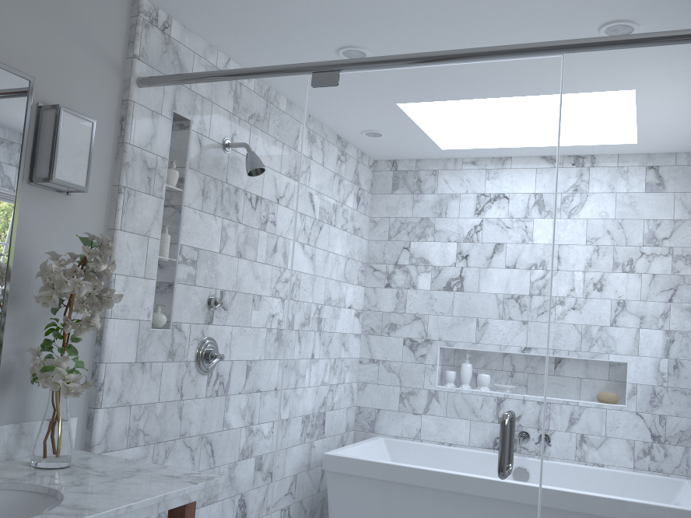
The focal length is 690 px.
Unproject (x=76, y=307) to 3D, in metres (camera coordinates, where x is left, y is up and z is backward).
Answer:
(0.84, -0.15, -2.17)

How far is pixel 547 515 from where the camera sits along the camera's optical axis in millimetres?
4633

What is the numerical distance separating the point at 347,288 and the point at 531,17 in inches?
167

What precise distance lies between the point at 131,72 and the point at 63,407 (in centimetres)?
124

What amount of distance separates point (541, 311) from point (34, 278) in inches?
188

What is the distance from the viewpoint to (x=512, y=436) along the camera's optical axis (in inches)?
146

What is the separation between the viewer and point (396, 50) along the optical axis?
115 inches

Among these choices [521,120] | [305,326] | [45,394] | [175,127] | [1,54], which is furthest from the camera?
[521,120]

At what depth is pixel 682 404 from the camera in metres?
5.56

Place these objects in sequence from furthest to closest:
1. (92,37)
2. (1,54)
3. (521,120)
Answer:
(521,120) → (92,37) → (1,54)

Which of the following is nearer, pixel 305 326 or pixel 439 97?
pixel 305 326

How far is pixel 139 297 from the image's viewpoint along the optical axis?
216 inches

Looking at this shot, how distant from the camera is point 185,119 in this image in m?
6.49

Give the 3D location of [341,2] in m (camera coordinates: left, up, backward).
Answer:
(0.02, 0.94, -2.54)

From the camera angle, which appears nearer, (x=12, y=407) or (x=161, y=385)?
(x=12, y=407)

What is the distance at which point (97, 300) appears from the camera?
2095 mm

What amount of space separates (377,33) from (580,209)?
4.39 m

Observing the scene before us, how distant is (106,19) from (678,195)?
562 centimetres

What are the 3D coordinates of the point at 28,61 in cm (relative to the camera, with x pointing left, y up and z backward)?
(100, 63, -222)

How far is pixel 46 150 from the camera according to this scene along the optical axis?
222 cm

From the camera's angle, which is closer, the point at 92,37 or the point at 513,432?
the point at 92,37

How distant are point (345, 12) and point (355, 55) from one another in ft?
1.26

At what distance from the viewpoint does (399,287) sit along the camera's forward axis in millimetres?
6638
